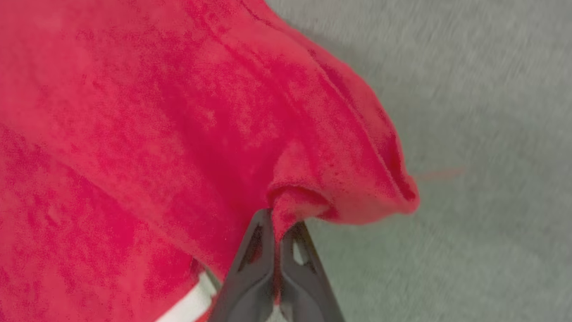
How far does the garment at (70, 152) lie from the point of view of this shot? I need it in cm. Looking through the camera, the garment at (70, 152) is about 13.7 centimetres away.
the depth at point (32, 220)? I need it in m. The distance between the lens and point (32, 220) is 0.147 metres.
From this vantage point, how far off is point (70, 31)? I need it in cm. The distance from the camera to point (70, 31) is 13.7 centimetres.
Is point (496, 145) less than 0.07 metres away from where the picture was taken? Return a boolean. false
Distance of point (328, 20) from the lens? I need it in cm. Seen from the camera, point (328, 20) lies at a depth of 14.2 centimetres.
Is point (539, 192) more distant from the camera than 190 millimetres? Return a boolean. false
